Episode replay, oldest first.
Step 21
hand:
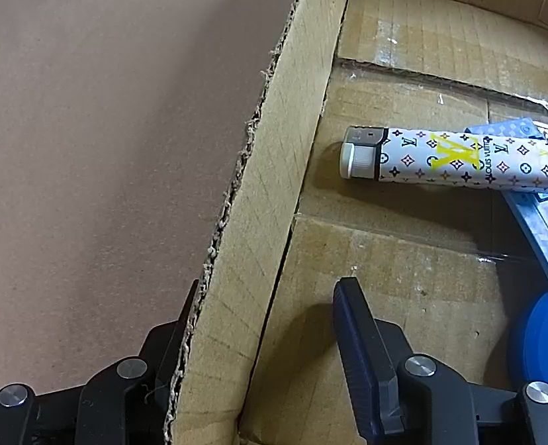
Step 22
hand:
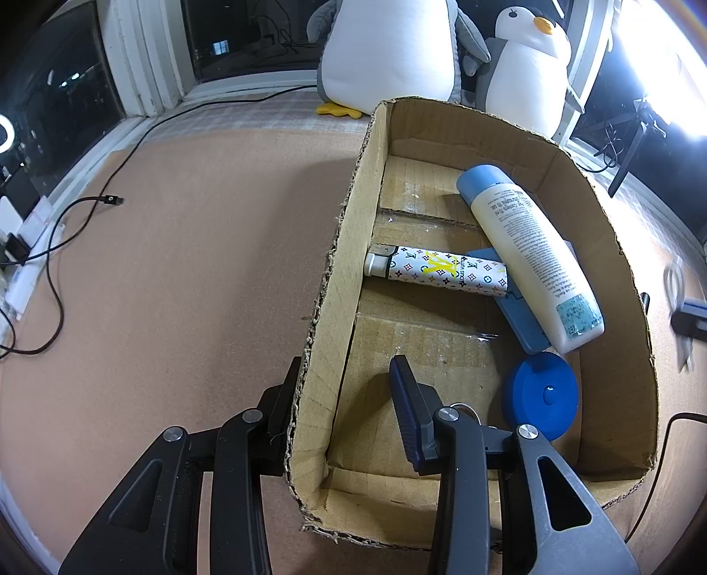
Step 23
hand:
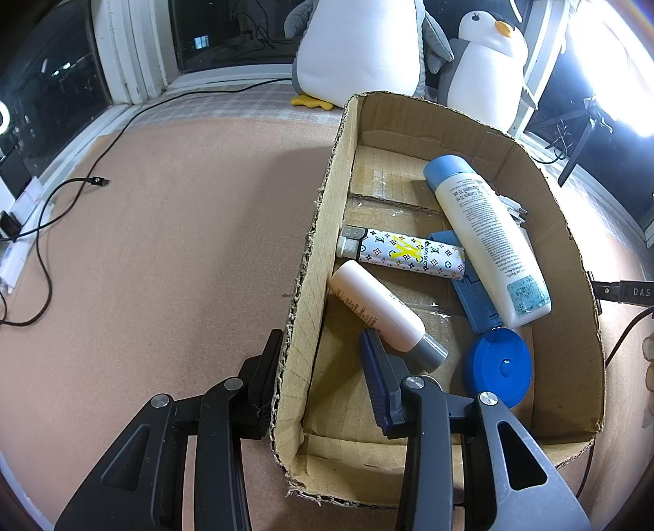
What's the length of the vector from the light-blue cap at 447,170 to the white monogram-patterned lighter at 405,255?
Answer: 8.6cm
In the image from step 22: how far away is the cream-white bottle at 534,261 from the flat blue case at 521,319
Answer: 3.2cm
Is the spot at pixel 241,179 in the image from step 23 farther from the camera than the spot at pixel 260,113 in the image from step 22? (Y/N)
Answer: N
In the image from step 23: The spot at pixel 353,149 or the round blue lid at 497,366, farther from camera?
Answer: The spot at pixel 353,149
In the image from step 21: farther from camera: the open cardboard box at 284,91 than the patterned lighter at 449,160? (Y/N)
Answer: N
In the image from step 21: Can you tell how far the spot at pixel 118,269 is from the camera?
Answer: 14.4cm
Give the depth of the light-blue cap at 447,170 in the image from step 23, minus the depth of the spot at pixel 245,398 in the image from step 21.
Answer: 4.5cm
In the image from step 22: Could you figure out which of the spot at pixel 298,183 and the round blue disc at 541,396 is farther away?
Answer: The spot at pixel 298,183
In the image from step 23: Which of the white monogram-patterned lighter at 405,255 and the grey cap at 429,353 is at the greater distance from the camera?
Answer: The white monogram-patterned lighter
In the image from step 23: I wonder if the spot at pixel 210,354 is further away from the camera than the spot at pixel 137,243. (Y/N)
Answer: N
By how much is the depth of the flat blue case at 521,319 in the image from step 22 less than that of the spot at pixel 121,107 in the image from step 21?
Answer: 5.0cm
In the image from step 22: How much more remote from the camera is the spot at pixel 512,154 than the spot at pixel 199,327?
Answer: 4.4cm
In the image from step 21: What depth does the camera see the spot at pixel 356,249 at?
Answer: 13.9cm
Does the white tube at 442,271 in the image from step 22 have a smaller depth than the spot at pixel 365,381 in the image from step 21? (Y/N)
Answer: N
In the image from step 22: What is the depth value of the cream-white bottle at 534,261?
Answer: 12.3cm
